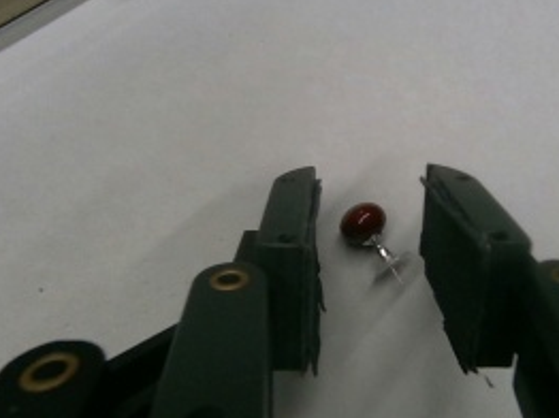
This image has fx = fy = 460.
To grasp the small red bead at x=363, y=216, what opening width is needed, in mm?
11 mm
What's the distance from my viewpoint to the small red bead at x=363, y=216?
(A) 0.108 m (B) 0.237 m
(A)
